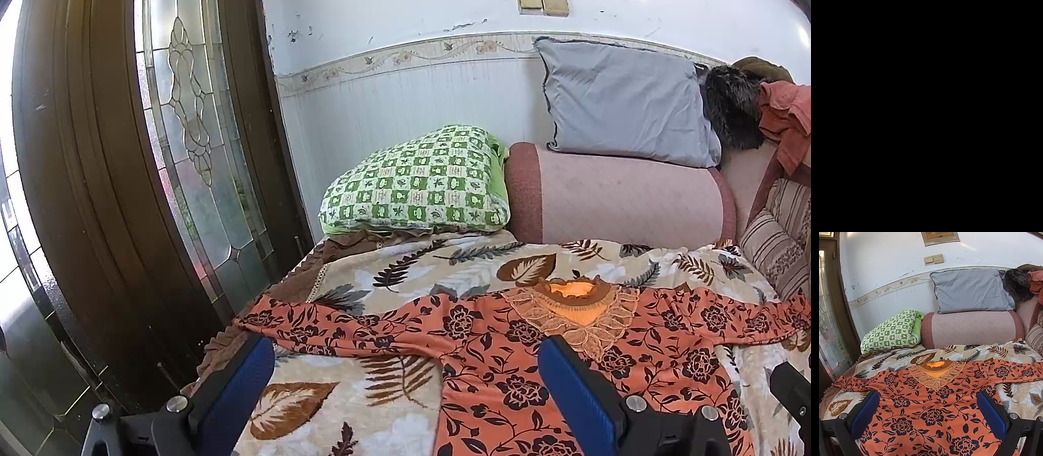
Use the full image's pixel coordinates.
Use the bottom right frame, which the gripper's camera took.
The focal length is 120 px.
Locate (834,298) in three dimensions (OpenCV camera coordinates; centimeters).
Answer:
(-104.2, -53.9, 88.3)

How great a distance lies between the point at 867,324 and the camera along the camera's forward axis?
4.123 ft

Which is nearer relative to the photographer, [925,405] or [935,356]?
[925,405]

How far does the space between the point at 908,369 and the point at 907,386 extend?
0.454 ft

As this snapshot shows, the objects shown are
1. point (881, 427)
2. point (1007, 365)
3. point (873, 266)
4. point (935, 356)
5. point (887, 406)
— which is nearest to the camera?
point (881, 427)

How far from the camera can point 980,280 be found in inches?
30.68

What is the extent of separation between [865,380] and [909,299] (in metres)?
0.82

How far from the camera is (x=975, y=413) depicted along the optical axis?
30.0cm

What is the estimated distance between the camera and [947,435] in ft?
0.84

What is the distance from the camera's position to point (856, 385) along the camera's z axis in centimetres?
53.0

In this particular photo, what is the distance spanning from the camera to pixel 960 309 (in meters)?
0.87

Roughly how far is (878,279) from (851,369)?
93.3cm

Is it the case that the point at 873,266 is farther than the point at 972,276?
Yes

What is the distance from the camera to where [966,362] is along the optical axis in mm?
584

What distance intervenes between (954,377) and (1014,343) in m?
0.55

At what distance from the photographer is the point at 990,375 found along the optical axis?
44.9 cm

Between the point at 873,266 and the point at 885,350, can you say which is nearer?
the point at 885,350

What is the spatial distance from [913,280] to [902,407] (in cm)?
103.1

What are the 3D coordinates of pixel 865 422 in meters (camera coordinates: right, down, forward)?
(-0.055, 0.065, 0.070)

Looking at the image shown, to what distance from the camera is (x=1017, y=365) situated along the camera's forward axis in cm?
46.1

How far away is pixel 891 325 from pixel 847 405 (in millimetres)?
644

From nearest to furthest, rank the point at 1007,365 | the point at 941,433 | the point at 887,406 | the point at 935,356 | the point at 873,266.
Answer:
the point at 941,433 < the point at 887,406 < the point at 1007,365 < the point at 935,356 < the point at 873,266

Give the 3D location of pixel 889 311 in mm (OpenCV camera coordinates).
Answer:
(-435, -354, 1146)
